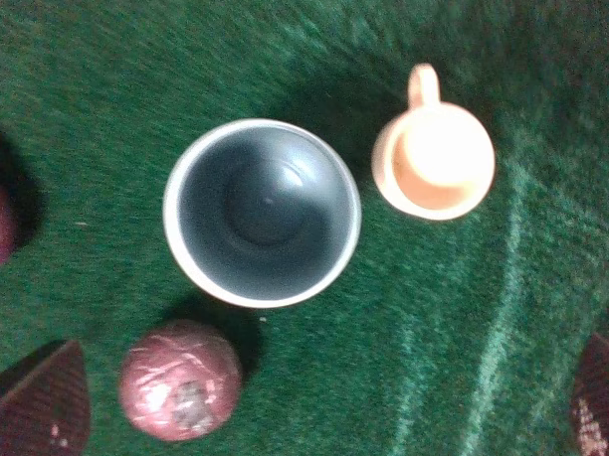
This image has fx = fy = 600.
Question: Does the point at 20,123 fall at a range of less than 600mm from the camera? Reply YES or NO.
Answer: YES

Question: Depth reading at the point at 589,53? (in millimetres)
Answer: about 335mm

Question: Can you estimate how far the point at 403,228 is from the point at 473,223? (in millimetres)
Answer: about 40mm

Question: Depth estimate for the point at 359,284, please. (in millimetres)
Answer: about 340mm

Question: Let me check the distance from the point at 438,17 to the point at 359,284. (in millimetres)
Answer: about 151mm

